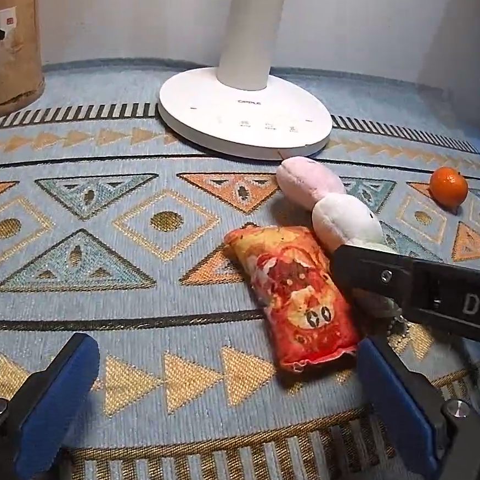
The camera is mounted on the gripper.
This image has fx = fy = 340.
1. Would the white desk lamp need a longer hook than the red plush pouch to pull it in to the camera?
yes
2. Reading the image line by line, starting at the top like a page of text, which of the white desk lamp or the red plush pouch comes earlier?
the white desk lamp
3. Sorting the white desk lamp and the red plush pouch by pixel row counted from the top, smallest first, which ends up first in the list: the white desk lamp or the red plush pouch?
the white desk lamp
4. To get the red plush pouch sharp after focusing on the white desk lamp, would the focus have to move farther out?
no
